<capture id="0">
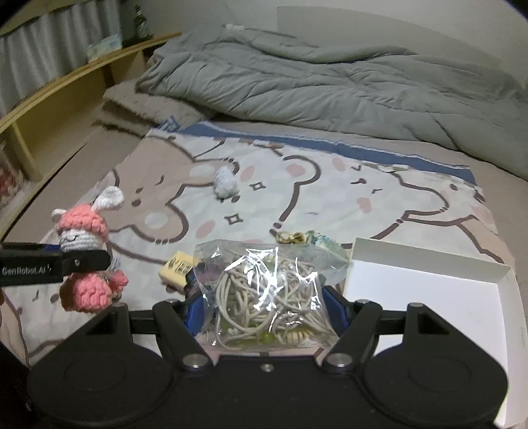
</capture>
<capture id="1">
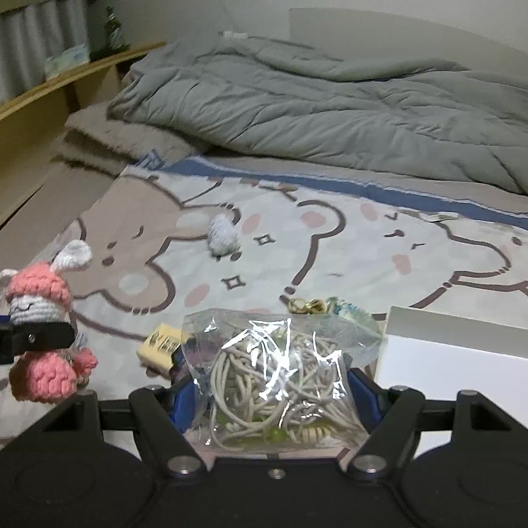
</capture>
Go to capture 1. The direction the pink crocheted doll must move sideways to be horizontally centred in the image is right.
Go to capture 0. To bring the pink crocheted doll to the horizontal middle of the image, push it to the right.
